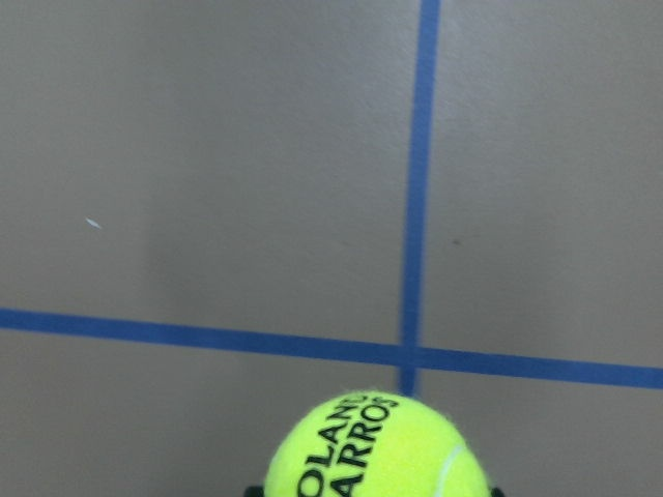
Prompt: Please determine how far apart the spot at (x=262, y=467) and the tennis ball located at (x=373, y=451) are. Report lengths in inches.
Response: 4.9 inches.

Prompt: Please determine how far apart the spot at (x=229, y=197) and the spot at (x=388, y=353) are. Report lengths in inches.
Response: 4.4 inches.

Prompt: Please determine how far apart the spot at (x=143, y=90) and the spot at (x=29, y=338) are. Report lengths in inches.
Response: 5.4 inches.

Prompt: Please determine how far apart the spot at (x=179, y=351) and the spot at (x=68, y=369) are. Report lengths in inches.
Response: 2.2 inches.

